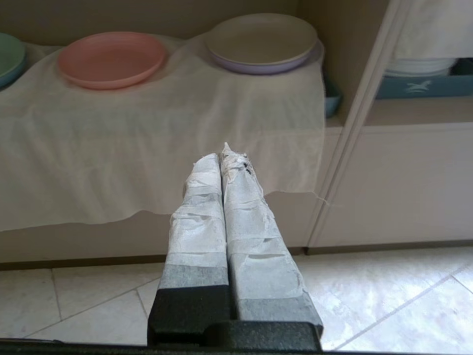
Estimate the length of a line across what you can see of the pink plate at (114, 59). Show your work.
Real size ≈ 19.5 cm
Endpoints: (57, 64), (165, 56)
Size in pixels = √((165 - 57)² + (64 - 56)²) = 108 px
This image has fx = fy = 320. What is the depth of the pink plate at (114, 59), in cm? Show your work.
Distance from the camera = focal length × real size / size in pixels = 320 × 19.5 / 108 = 57.8 cm
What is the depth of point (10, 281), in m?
0.791
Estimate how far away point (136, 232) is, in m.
0.723
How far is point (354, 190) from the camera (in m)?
0.642
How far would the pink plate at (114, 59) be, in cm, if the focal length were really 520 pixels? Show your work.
Distance from the camera = focal length × real size / size in pixels = 520 × 19.5 / 108 = 93.9 cm
